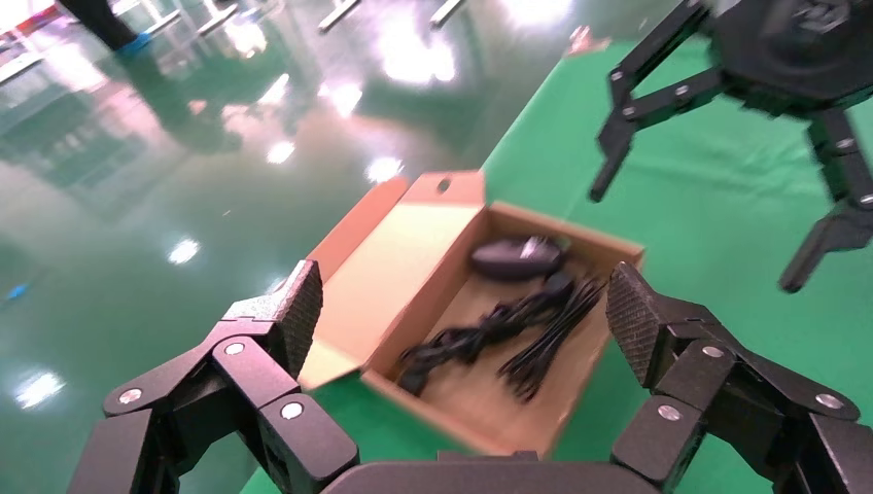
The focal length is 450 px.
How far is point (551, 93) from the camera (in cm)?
70.4
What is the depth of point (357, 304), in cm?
54.7
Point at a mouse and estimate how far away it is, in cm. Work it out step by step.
Pixel: (514, 257)
Edge pixels: (470, 262), (564, 256)
Apparent size = √((564 − 470)² + (262 − 256)²) = 94 px
Real size ≈ 10.4 cm
Depth = focal length × real size ÷ apparent size = 450 × 10.4 ÷ 94 = 49.8 cm
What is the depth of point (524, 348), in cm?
45.1
